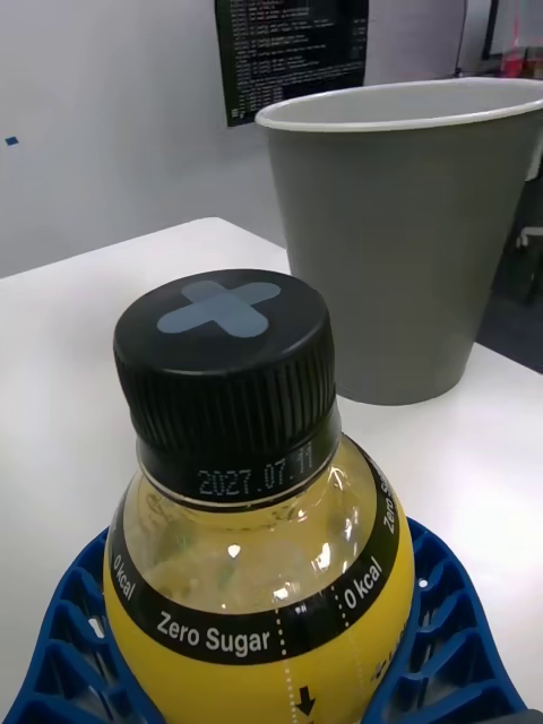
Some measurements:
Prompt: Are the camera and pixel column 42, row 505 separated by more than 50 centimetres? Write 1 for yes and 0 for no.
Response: 0

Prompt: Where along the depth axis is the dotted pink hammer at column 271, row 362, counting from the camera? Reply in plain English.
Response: I can't find the dotted pink hammer in this picture.

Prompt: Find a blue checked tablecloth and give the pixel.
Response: No blue checked tablecloth in view, so I can't say.

